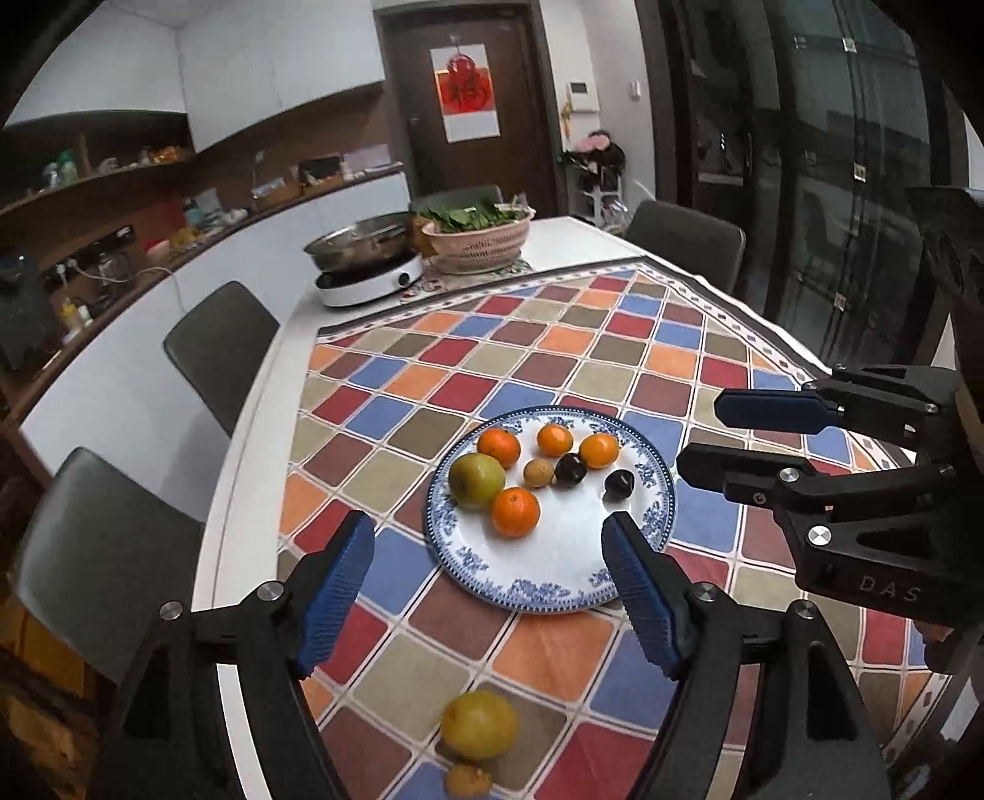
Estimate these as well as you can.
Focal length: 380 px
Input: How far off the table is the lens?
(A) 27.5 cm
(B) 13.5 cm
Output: A
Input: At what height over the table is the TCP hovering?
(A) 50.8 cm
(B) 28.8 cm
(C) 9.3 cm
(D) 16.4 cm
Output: D
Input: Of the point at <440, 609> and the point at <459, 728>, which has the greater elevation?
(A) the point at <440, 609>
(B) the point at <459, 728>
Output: B
